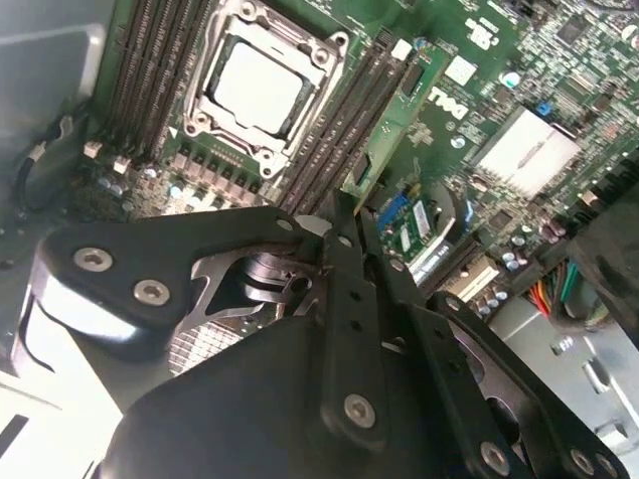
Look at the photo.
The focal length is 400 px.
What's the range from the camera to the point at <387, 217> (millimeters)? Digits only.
271

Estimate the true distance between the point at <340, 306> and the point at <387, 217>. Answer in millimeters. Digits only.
189

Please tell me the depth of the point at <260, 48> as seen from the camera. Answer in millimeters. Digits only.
222

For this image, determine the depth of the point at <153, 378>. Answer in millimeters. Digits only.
72

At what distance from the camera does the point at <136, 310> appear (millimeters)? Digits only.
69

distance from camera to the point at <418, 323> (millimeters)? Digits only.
97

